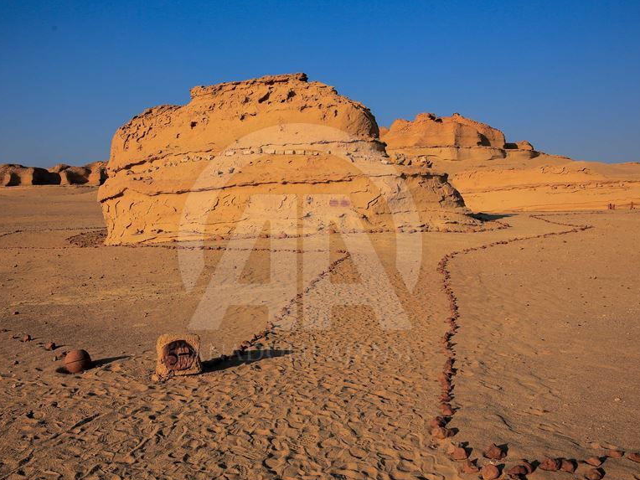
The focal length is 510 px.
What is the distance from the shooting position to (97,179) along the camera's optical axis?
50191 mm

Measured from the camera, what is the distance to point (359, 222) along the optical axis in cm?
1434

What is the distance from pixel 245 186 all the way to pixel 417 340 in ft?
30.6

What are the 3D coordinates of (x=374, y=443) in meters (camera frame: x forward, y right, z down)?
(3.67, 0.39, 1.46)

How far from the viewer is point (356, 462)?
344 cm

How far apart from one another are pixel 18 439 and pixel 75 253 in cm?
1014

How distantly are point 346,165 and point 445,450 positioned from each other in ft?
38.0

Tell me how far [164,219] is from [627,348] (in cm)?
1255

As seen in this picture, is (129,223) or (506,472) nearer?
(506,472)

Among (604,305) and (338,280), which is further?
(338,280)

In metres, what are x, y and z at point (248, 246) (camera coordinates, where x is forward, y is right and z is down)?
(12.75, -1.80, 0.17)

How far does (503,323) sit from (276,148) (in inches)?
380

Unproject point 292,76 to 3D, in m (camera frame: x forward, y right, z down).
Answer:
(16.17, -0.87, -5.16)

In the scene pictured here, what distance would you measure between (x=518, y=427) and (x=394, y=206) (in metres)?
11.2

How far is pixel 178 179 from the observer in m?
15.0

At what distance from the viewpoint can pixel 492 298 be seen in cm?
816

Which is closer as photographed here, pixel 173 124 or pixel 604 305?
pixel 604 305

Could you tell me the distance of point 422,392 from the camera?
4583 mm

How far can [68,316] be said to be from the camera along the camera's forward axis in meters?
7.95

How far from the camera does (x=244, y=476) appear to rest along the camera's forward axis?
331 cm

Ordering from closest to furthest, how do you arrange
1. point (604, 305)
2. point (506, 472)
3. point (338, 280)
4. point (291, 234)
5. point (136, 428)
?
point (506, 472) < point (136, 428) < point (604, 305) < point (338, 280) < point (291, 234)

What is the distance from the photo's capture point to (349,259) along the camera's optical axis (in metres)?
11.4

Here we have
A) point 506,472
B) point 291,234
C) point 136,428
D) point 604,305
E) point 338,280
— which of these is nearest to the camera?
point 506,472
